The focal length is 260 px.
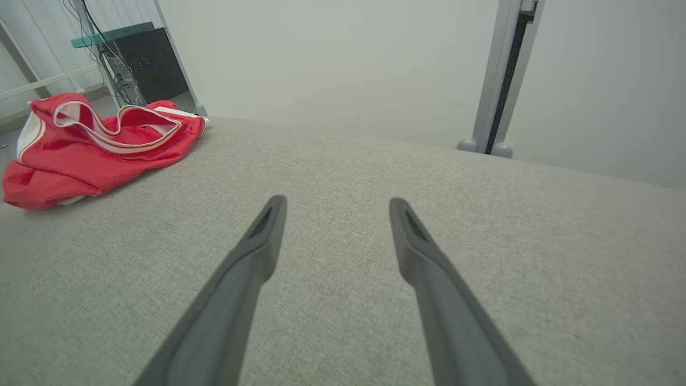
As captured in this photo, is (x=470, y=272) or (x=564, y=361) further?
(x=470, y=272)

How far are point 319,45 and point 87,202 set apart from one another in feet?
1.835

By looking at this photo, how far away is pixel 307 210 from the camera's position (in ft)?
0.816

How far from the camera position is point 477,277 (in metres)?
0.176

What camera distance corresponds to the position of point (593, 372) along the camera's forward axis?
4.95 inches

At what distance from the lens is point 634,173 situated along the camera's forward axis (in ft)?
1.516

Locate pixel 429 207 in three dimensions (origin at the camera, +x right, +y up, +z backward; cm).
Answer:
(7.9, -1.6, -23.7)

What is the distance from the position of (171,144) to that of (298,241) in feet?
0.896

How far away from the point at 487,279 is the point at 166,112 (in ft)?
1.543

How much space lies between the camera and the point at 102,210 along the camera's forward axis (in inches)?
11.31

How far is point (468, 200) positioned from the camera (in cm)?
24.1

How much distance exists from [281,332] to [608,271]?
222mm

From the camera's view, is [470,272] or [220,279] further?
[470,272]

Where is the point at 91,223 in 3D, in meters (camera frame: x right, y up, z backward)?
(-0.268, -0.036, -0.271)

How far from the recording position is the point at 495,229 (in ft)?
0.691

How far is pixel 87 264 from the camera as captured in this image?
0.225 m

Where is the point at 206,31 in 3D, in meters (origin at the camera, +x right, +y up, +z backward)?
(-0.421, 0.490, -0.801)

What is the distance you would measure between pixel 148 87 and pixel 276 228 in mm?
2291

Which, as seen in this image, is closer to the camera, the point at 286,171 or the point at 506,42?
the point at 286,171

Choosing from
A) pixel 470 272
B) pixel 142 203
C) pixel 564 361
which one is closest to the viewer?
pixel 564 361

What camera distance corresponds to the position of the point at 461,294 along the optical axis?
0.217ft

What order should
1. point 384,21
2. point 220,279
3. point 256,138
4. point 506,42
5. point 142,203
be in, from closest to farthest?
point 220,279, point 142,203, point 256,138, point 506,42, point 384,21

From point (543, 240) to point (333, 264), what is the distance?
16.3 cm
